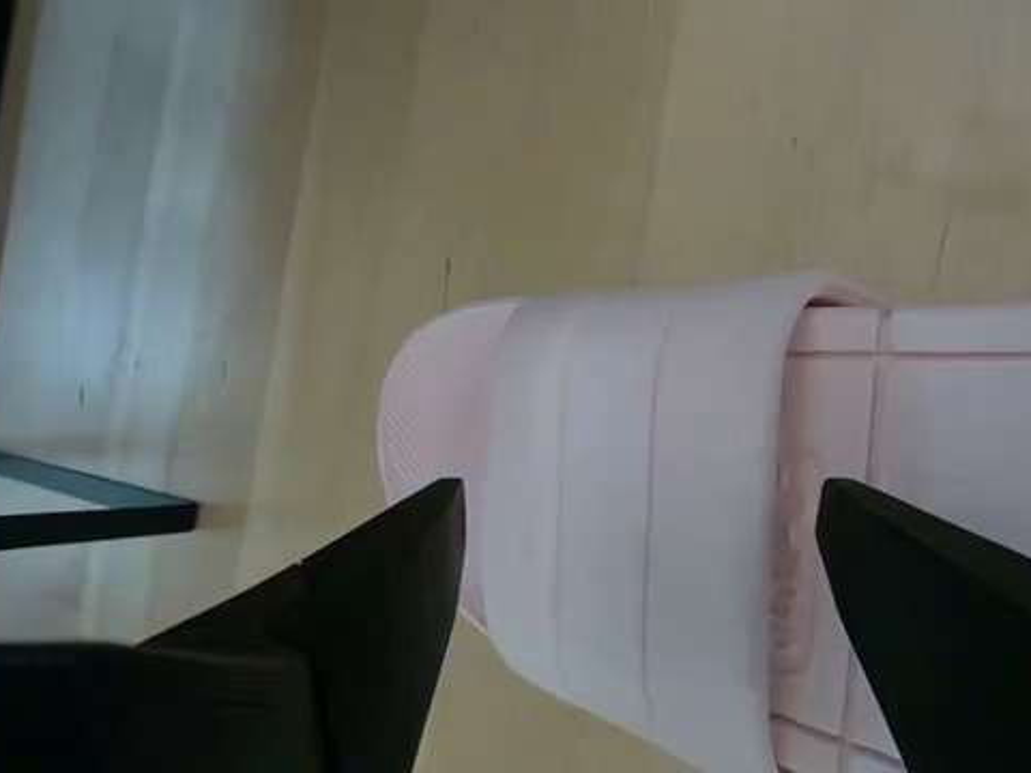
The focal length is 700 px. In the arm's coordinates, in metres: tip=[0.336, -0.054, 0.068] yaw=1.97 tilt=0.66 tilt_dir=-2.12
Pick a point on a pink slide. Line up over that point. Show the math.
Pink slide: pixel (645, 417)
Spot straight below the gripper: (657, 515)
Offset right in the image ≈ -0.002 m
Offset up in the image ≈ 0.017 m
Image right, in the arm's axes = (cos(yaw), sin(yaw)) = (cos(1.97), sin(1.97)) = (-0.389, 0.921)
Image up, in the arm's axes = (-sin(yaw), cos(yaw)) = (-0.921, -0.389)
Move = offset right × image right + offset up × image up = -0.002 × (-0.389, 0.921) + 0.017 × (-0.921, -0.389) = (-0.015, -0.008) m
New position = tip + move = (0.336, -0.054) + (-0.015, -0.008) = (0.321, -0.062) m
Distance to move = √((-0.015)² + (-0.008)²) = 0.017 m
Lined up before moving (within 0.02 m)? 0.017 < 0.02, so yes
